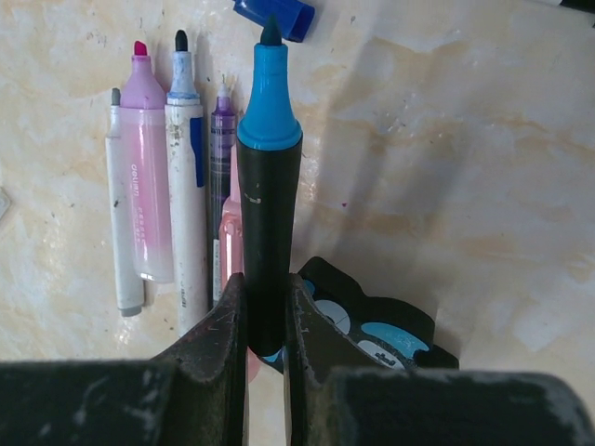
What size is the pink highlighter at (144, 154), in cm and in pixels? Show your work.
Physical size ≈ 10.2 cm
Opposite edges: (140, 42), (149, 279)
Size in the image = √((149 − 140)² + (279 − 42)²) = 237 px
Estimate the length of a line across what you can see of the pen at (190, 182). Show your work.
Physical size ≈ 1.4 cm
Opposite edges: (169, 184), (204, 182)
Size in the image = √((204 − 169)² + (184 − 182)²) = 35 px
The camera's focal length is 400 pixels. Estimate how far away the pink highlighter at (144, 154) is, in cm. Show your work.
Distance = focal length × physical size ÷ size in the image = 400 × 10.2 ÷ 237 = 17.2 cm
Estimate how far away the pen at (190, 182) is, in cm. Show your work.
Distance = focal length × physical size ÷ size in the image = 400 × 1.4 ÷ 35 = 16.0 cm
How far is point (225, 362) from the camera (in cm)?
7.1
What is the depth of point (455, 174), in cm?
13.5
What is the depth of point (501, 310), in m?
0.143
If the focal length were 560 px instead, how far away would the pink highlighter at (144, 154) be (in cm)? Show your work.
Distance = focal length × physical size ÷ size in the image = 560 × 10.2 ÷ 237 = 24.1 cm
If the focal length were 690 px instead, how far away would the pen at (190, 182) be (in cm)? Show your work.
Distance = focal length × physical size ÷ size in the image = 690 × 1.4 ÷ 35 = 27.6 cm
